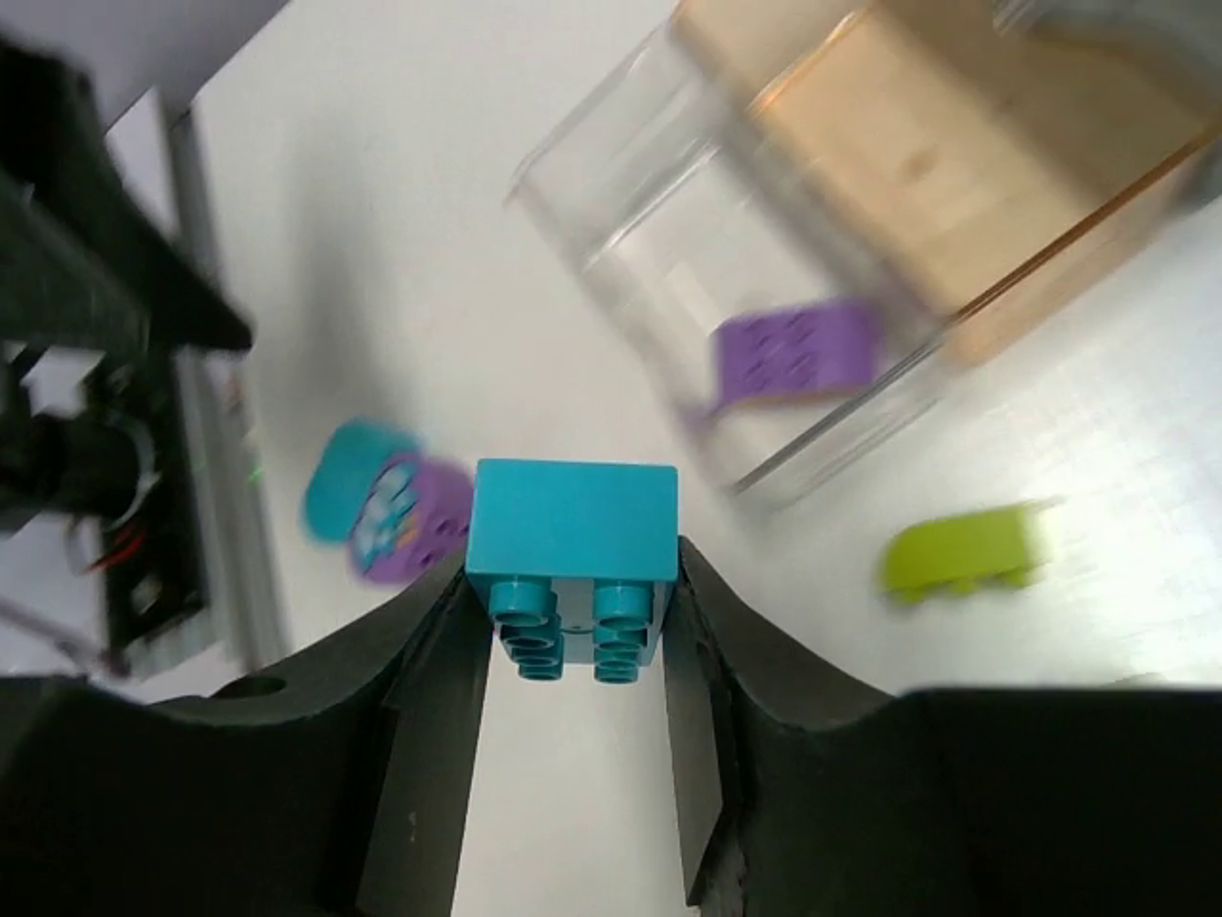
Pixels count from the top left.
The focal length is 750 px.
Q1. For a two-finger grasp, how wide is the purple lego at (804,352)?
A1. 3.2 cm

Q2. Sanity check: how long is the purple lego at (804,352) really?
A2. 5.8 cm

Q3. How far would I have to move to get from the purple lego at (804,352) to the bare tan bin at (1007,163) in a straight line?
A3. 10.2 cm

